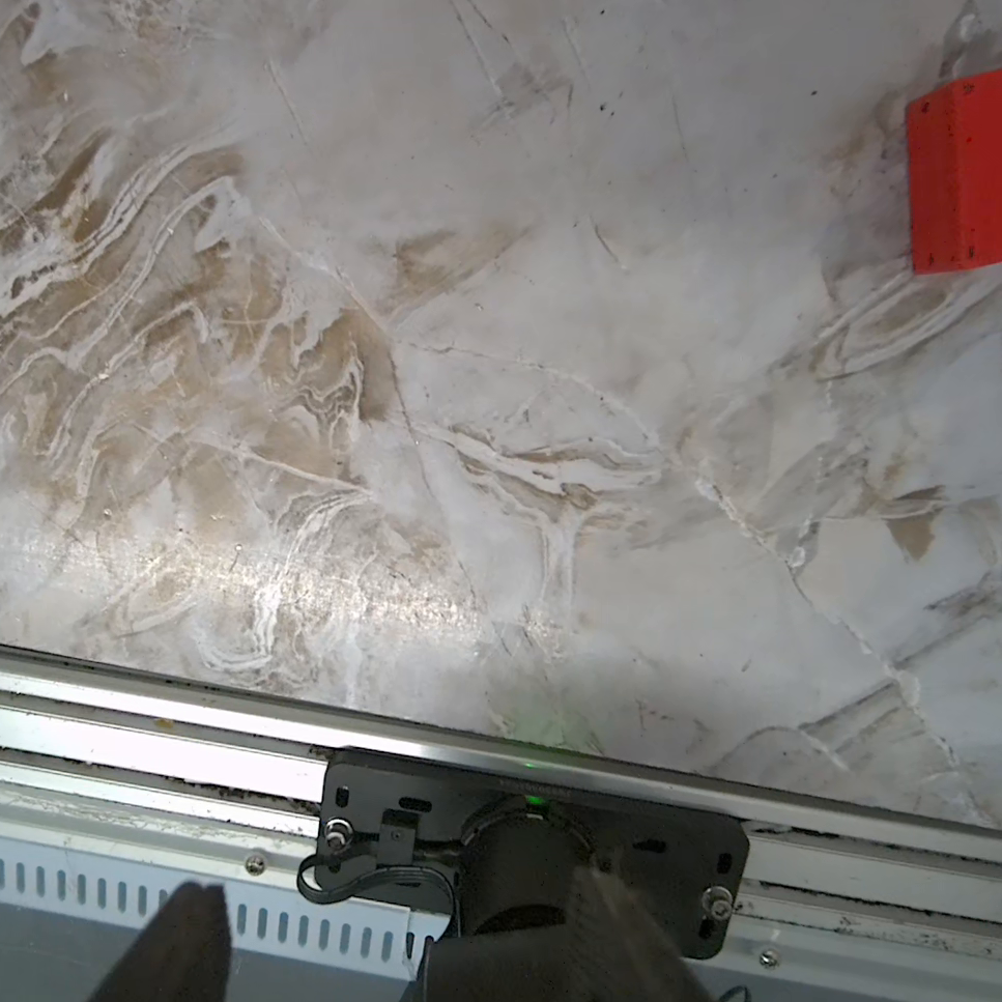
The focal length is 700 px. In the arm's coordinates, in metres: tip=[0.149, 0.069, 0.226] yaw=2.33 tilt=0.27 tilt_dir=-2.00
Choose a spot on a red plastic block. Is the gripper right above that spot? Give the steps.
Red plastic block: pixel (978, 126)
Going straight down, the gripper lands at: (457, 530)
Gap right in the picture ≈ 0.172 m
Gap up in the picture ≈ 0.140 m
Picture right, in the arm's axes = (cos(yaw), sin(yaw)) = (cos(2.33), sin(2.33)) = (-0.688, 0.725)
Picture up, in the arm's axes = (-sin(yaw), cos(yaw)) = (-0.725, -0.688)
Move = gap right * picture right + gap up * picture up = 0.172 * (-0.688, 0.725) + 0.140 * (-0.725, -0.688) = (-0.220, 0.028) m
New position = tip + move = (0.149, 0.069) + (-0.220, 0.028) = (-0.071, 0.097) m
Length of the move = sqrt((-0.220)^2 + 0.028^2) = 0.222 m
Lined up (within 0.02 m)? 0.222 >= 0.02, so no
